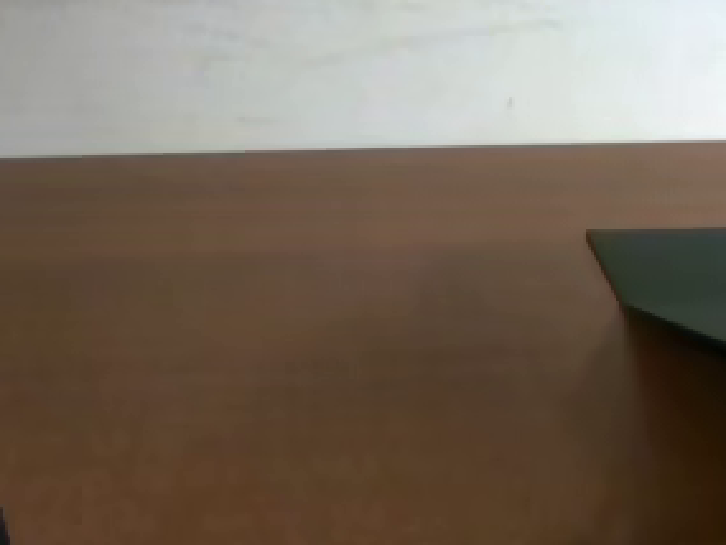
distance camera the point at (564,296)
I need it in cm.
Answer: 46.6 centimetres.
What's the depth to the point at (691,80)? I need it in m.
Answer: 0.631 metres.
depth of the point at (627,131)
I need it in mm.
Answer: 652 millimetres.
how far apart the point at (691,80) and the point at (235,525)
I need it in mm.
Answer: 498 millimetres.
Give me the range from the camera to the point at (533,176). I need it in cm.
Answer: 60.4 centimetres.
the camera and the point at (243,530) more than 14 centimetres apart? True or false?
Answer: True.
